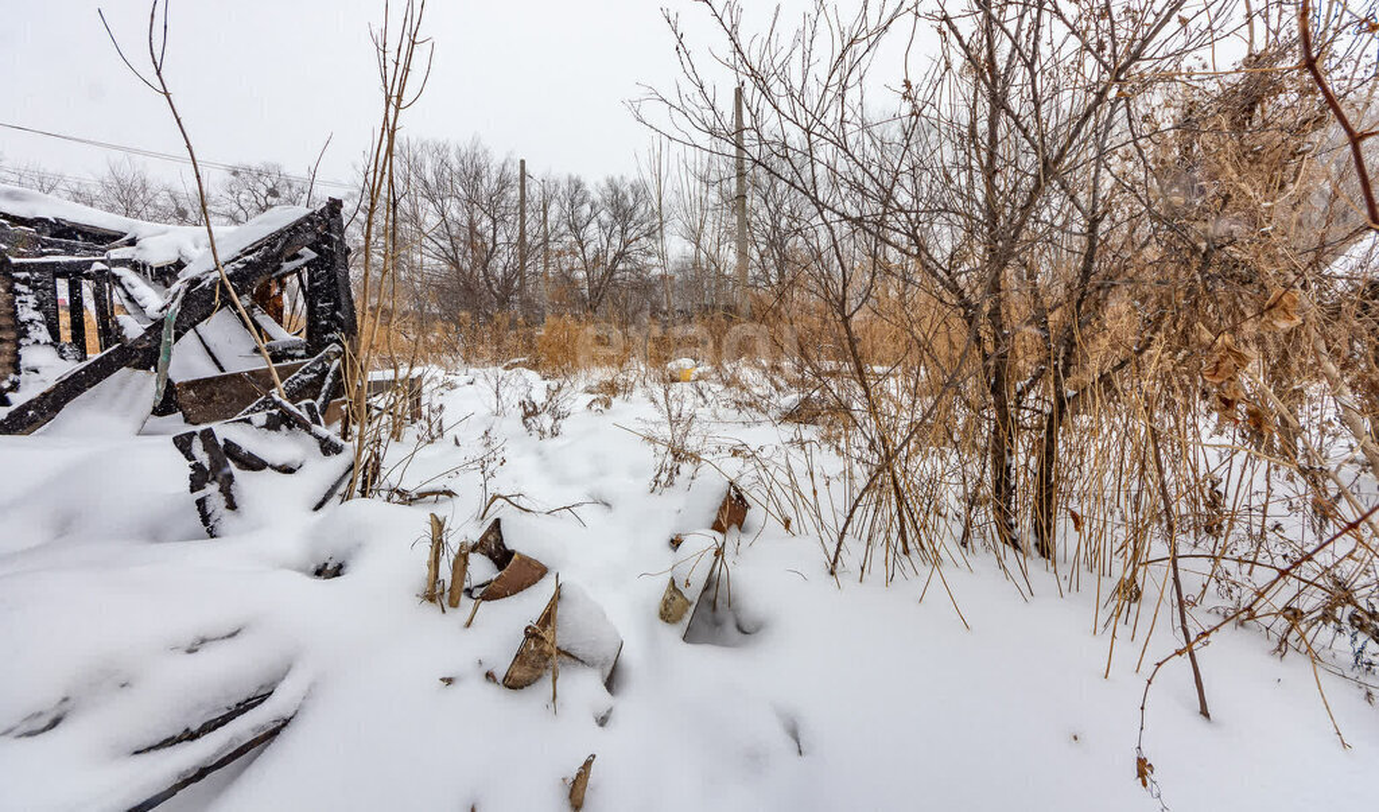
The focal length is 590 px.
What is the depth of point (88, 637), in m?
1.535
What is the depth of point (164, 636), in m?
1.611
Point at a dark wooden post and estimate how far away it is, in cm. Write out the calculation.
Pixel: (76, 314)
Edge pixels: (73, 271), (80, 360)
Span in pixels = sqrt((80 - 73)**2 + (360 - 271)**2) = 89 px
True span ~ 72.7 cm
Distance = focal length * true span / span in pixels = 590 * 72.7 / 89 = 481.9 cm
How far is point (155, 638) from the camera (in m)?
1.598
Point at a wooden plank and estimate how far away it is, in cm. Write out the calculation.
Pixel: (226, 393)
Edge pixels: (182, 407), (305, 364)
Span in pixels = sqrt((305 - 182)**2 + (407 - 364)**2) = 130 px
True span ~ 77.2 cm
Distance = focal length * true span / span in pixels = 590 * 77.2 / 130 = 350.4 cm
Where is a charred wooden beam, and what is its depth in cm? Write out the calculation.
Pixel: (216, 762)
Edge pixels: (129, 811), (291, 717)
Span in pixels = sqrt((291 - 129)**2 + (811 - 717)**2) = 187 px
True span ~ 49.3 cm
Distance = focal length * true span / span in pixels = 590 * 49.3 / 187 = 155.5 cm
